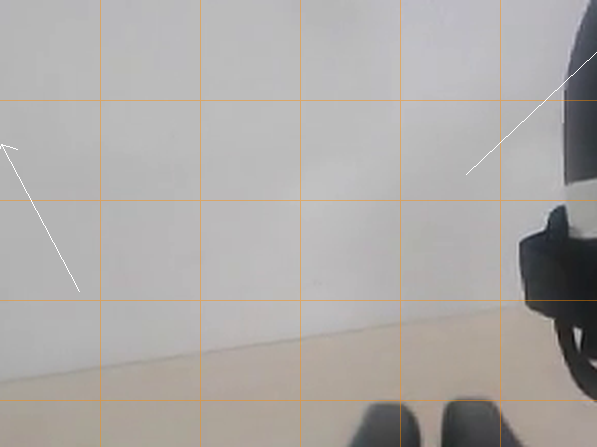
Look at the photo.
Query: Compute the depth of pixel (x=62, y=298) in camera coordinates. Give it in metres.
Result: About 0.755 m.
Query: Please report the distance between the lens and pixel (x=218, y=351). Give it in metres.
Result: Around 0.787 m.
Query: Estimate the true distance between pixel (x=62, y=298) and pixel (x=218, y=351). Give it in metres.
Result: The distance is about 0.120 m.
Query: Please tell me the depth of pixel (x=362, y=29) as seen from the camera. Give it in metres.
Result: Roughly 0.707 m from the viewpoint.
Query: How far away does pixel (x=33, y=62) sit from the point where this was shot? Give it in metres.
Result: About 0.686 m.
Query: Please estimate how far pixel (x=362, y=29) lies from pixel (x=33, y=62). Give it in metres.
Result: Looks like 0.216 m.
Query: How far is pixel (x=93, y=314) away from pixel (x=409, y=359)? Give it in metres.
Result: approx 0.234 m
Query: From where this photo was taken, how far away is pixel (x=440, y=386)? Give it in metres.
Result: That's 0.719 m.
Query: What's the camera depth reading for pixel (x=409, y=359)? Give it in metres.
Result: Roughly 0.757 m from the viewpoint.
